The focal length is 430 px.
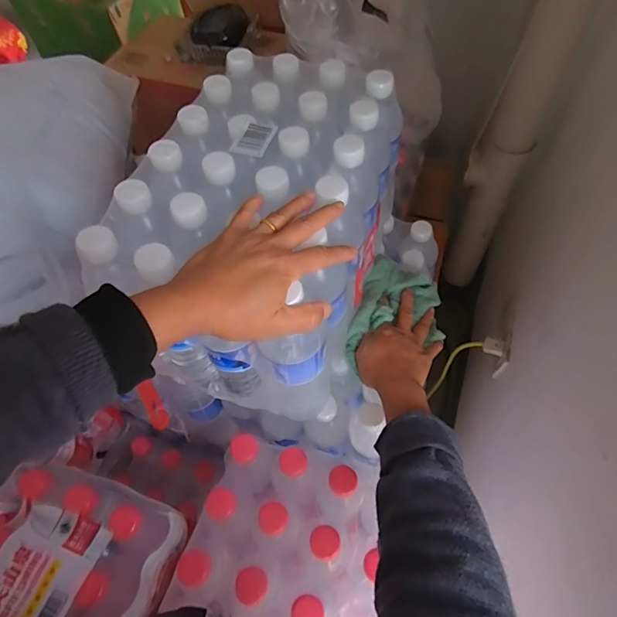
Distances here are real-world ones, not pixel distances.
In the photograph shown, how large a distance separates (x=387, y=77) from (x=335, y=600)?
23.41 inches

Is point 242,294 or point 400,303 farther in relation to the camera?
point 400,303

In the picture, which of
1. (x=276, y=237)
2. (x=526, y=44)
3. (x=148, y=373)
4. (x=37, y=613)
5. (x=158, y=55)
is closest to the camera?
(x=148, y=373)

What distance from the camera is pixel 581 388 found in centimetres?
60.4

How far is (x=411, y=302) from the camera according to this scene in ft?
1.851

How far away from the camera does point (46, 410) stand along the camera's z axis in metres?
0.241

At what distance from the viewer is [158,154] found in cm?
43.1

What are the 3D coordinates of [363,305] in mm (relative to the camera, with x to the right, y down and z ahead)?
(69, -4, 542)

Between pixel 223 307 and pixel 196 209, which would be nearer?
pixel 223 307

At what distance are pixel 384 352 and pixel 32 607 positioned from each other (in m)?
0.434

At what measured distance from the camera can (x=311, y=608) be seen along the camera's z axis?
1.343ft

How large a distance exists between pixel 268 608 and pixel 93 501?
229mm

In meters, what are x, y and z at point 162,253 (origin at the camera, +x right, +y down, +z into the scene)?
(-0.121, -0.046, 0.358)

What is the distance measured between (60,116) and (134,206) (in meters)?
0.255

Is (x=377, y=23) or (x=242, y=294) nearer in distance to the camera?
(x=242, y=294)

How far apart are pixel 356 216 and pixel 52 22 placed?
1.391 metres

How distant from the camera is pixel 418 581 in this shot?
29.3 cm

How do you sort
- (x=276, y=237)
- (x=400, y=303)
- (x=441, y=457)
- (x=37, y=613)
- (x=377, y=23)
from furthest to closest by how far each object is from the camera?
(x=377, y=23)
(x=400, y=303)
(x=37, y=613)
(x=441, y=457)
(x=276, y=237)

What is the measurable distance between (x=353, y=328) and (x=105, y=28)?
1233 millimetres

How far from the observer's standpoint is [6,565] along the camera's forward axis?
43.6 centimetres

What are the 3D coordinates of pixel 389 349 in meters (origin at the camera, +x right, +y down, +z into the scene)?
(0.093, 0.048, 0.498)

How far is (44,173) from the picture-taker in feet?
1.596

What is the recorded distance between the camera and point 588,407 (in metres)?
0.584
